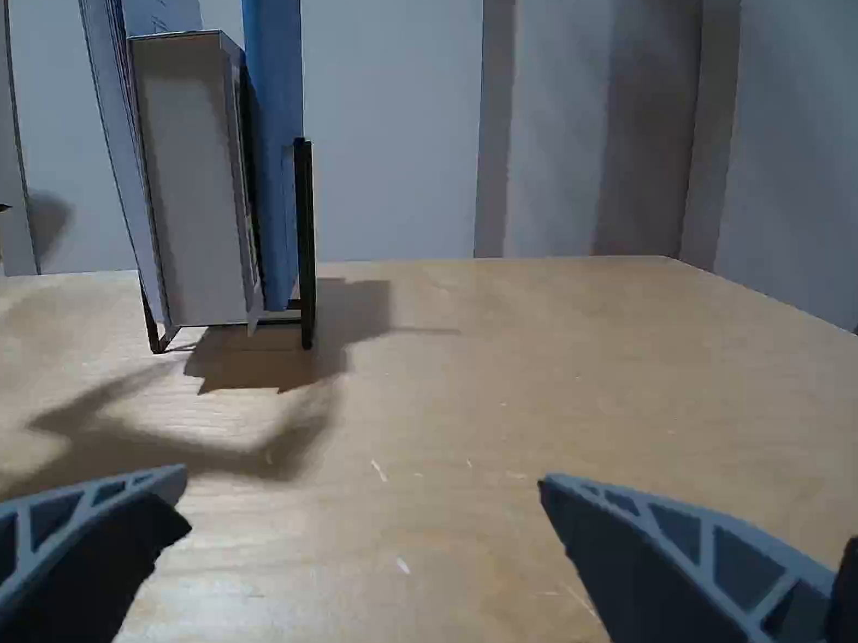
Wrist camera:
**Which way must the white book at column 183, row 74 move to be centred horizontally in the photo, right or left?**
right

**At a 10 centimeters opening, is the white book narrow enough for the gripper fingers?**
yes

